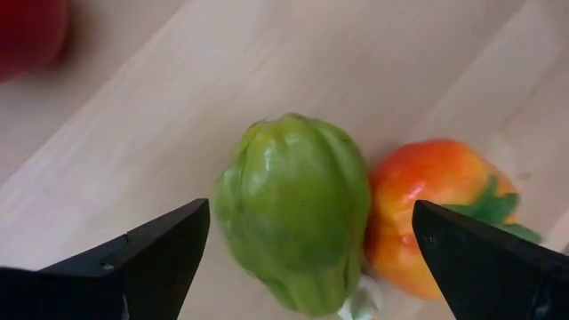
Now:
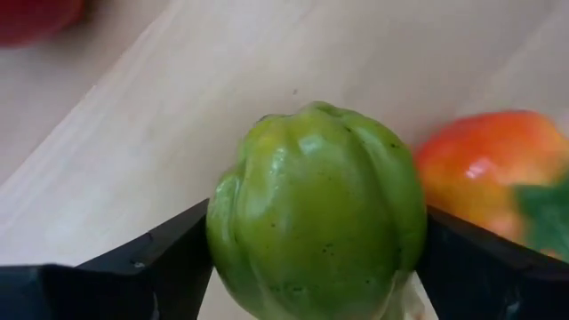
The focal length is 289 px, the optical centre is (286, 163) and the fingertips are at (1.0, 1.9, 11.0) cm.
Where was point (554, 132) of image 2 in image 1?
[473, 159]
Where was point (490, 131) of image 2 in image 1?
[426, 156]
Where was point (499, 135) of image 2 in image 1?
[432, 160]
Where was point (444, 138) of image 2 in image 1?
[393, 160]
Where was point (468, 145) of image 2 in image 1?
[410, 167]
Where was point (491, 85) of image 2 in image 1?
[433, 113]
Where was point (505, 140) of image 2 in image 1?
[437, 164]
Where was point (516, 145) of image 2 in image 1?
[445, 168]
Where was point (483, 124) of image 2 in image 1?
[421, 149]
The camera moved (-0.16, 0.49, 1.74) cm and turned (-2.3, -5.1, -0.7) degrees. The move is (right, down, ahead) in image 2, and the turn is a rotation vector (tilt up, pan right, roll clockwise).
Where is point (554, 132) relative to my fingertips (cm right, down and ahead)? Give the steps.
Same point in image 1: (473, 159)
Lens distortion: small
With the camera's turn undone = (473, 159) rotated by (2.3, 5.1, 0.7) degrees = (512, 149)
Shift in x = 512 - 554 = -42 px
Pixels from centre = 512 - 286 = 226 px
Depth = (focal length * move right - pixels from centre * move ahead) / shift = (289 * (-0.16) - 226 * 1.74) / (-42) = (-46.24 - 393.24) / (-42) = -439.48 / (-42) = 10.5 cm
Right of the camera ≈ 9.9 cm
Down from the camera ≈ -1.1 cm
From the fingertips = (right, down, depth) - fingertips = (9.9, -1.1, 10.5) - (1.0, 1.9, 11.0) = (8.9, -3.0, -0.5) cm
Is that point where the fingertips would close? no
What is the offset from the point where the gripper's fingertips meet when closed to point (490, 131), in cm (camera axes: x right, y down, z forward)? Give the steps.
Same point in image 1: (426, 156)
Lens distortion: small
With the camera's turn undone = (426, 156) rotated by (2.3, 5.1, 0.7) degrees = (460, 146)
Shift in x = 460 - 490 = -30 px
Pixels from centre = 460 - 286 = 174 px
Depth = (focal length * move right - pixels from centre * move ahead) / shift = (289 * (-0.16) - 174 * 1.74) / (-30) = (-46.24 - 302.76) / (-30) = -349 / (-30) = 11.6 cm
Right of the camera = (x - centre x) * depth / focal length = (490 - 286) * 11.6 / 289 = 8.2 cm
Down from the camera = (y - centre y) * depth / focal length = (131 - 163) * 11.6 / 289 = -1.3 cm
From the fingertips = (right, down, depth) - fingertips = (8.2, -1.3, 11.6) - (1.0, 1.9, 11.0) = (7.2, -3.2, 0.6) cm
Is that point where the fingertips would close? no
